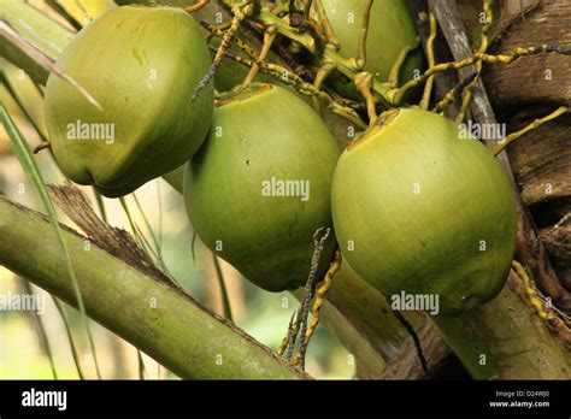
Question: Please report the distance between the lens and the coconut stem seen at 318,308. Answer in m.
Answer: 1.686

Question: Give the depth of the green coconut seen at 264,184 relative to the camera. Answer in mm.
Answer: 1636

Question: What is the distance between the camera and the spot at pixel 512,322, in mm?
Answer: 1718

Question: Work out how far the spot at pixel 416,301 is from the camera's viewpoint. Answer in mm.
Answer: 1653

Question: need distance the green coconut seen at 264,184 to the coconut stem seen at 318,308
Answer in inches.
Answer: 5.9

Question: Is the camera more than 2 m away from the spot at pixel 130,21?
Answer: no

